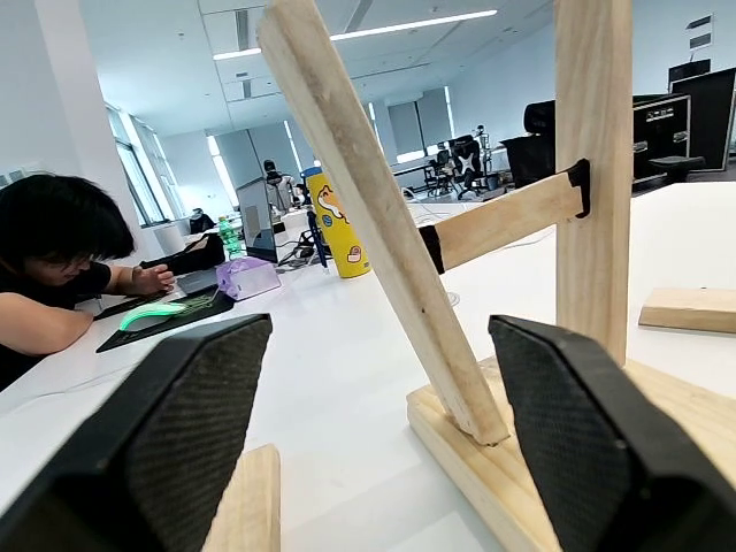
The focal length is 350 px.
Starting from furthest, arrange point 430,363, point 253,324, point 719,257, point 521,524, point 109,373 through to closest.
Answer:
1. point 109,373
2. point 719,257
3. point 430,363
4. point 521,524
5. point 253,324

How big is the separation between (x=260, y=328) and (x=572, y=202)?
0.186 meters

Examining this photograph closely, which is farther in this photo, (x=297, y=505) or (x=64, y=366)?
(x=64, y=366)

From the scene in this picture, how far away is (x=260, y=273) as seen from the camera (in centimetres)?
74.2

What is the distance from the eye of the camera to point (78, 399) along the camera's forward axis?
0.437 metres

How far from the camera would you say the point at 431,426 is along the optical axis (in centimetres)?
20.7

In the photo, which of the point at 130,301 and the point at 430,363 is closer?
the point at 430,363

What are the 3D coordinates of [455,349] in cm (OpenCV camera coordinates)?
(3.9, 2.3, 16.5)

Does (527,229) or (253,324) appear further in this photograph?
(527,229)

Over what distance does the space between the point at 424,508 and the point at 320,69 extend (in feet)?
0.682

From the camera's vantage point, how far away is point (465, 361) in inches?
6.61

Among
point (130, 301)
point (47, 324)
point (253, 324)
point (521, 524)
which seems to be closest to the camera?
point (253, 324)

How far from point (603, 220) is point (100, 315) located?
1.133 meters

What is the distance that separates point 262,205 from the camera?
1.004m

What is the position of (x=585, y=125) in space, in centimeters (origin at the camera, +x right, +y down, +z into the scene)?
(11.7, -9.7, 19.4)

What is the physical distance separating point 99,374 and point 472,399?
0.566m

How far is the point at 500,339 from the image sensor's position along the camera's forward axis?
90 mm

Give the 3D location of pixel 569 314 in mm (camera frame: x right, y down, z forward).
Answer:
(121, 9, 217)

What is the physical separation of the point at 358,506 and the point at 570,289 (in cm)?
17.9

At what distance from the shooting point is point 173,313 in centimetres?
71.1

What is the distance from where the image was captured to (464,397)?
0.173 m

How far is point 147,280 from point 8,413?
0.636m

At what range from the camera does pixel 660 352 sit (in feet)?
0.835
